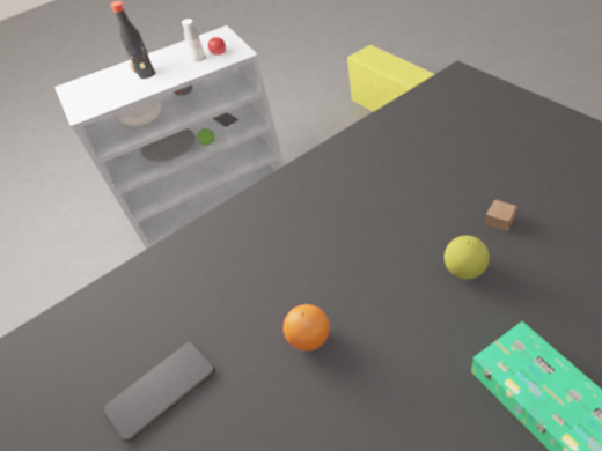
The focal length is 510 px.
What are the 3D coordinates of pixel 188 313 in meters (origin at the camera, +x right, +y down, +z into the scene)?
(-0.168, 0.133, 0.779)

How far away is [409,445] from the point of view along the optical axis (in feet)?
1.915

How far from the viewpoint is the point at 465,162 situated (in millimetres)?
909

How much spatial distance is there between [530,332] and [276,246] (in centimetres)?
41.2

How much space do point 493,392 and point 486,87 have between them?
68.9cm

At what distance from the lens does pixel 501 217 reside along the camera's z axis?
0.772 metres

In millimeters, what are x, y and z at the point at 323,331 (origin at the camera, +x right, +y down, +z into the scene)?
(30, 140, 669)

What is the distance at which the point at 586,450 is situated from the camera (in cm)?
50.9

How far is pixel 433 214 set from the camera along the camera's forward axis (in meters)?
0.834

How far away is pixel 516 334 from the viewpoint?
617 millimetres

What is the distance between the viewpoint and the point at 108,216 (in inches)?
95.82

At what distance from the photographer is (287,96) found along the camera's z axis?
2.902 m

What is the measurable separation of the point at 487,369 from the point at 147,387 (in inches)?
17.43

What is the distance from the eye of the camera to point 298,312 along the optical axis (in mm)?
677

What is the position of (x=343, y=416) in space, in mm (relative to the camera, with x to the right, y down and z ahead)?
(52, 238, 623)
